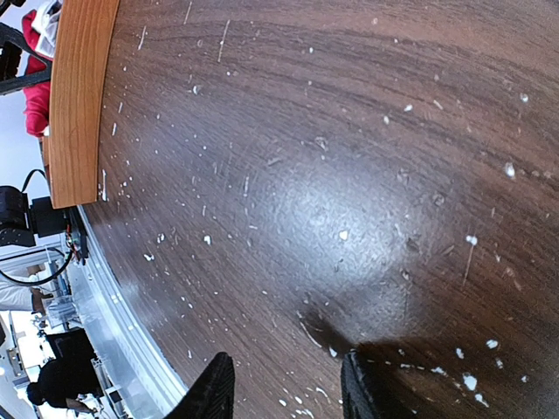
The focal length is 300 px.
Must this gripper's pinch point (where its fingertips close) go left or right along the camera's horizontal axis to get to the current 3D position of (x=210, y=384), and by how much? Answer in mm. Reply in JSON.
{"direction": "left", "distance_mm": 22}

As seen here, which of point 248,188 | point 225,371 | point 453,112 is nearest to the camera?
point 453,112

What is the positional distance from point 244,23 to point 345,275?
99mm

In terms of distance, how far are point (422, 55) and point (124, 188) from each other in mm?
212

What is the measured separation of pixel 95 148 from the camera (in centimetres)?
24.0

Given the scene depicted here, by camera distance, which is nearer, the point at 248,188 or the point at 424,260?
the point at 424,260

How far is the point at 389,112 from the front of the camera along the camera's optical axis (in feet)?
0.236

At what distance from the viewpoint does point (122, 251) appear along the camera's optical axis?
9.28 inches

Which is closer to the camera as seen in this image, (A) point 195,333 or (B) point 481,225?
(B) point 481,225

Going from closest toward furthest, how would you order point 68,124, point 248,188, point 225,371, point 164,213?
point 225,371 → point 248,188 → point 164,213 → point 68,124

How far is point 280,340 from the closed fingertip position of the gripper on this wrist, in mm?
23

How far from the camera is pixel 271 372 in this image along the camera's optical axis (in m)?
0.124

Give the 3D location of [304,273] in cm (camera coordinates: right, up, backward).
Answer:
(0.7, -2.3, -10.1)

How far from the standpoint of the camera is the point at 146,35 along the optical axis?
0.152 meters

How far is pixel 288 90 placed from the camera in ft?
0.300

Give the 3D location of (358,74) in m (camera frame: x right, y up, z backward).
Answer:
(0.021, 0.037, -0.075)

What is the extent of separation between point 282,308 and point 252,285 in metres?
0.017

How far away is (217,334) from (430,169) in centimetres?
13.4

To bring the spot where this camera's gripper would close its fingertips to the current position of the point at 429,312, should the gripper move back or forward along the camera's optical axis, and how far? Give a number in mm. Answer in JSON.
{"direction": "back", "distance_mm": 19}

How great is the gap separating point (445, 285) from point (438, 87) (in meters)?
0.051

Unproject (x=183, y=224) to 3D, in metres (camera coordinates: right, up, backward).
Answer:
(-0.052, -0.009, -0.149)

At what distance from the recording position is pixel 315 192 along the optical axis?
3.62 inches

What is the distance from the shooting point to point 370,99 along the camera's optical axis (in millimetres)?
74

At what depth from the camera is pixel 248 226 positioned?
11.5cm

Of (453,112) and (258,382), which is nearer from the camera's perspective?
(453,112)

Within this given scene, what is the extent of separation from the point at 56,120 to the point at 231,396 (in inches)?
9.92

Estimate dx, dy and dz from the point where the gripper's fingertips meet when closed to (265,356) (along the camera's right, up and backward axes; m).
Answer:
(-0.010, -0.013, -0.032)
